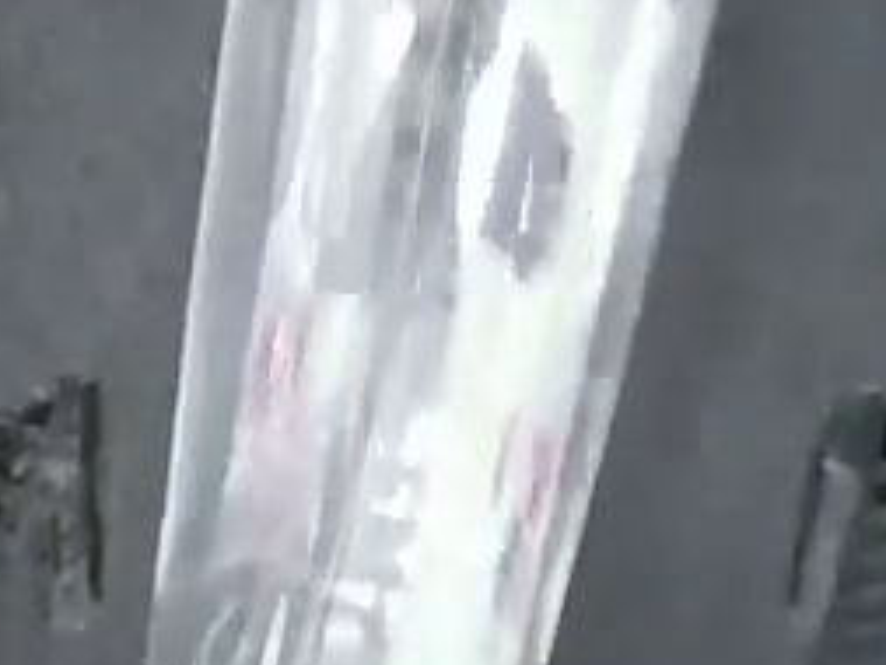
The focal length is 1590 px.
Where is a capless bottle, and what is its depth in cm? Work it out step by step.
Location: (446, 173)
Edge pixels: (207, 158), (661, 222)
Size in pixels = √((661 - 207)² + (222 - 158)²) = 458 px
Actual size ≈ 4.3 cm
Depth = focal length · actual size / size in pixels = 1590 · 4.3 / 458 = 14.9 cm
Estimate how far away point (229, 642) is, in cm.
15.8
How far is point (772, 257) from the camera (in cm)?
17.4
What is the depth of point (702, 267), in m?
0.175
